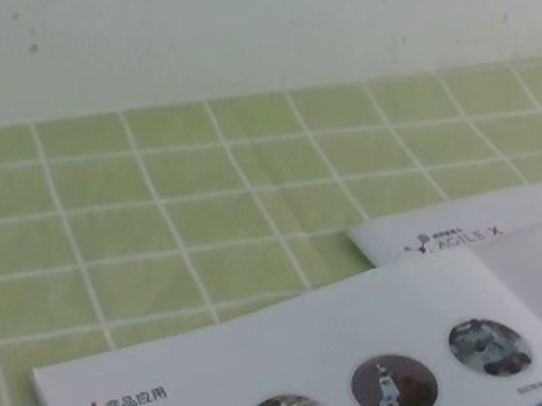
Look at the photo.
lens-to-point at (368, 331) distance (m):
0.518
the point at (378, 205) camera range (m):
0.602
depth of the point at (527, 22) (m):
0.724
line length the point at (301, 186) to the point at (88, 213) (m):
0.113
depth at the point at (500, 277) (m):
0.561
range to the point at (301, 186) (m):
0.605
distance from camera to the point at (240, 277) (m):
0.541
range to the point at (88, 213) (m):
0.565
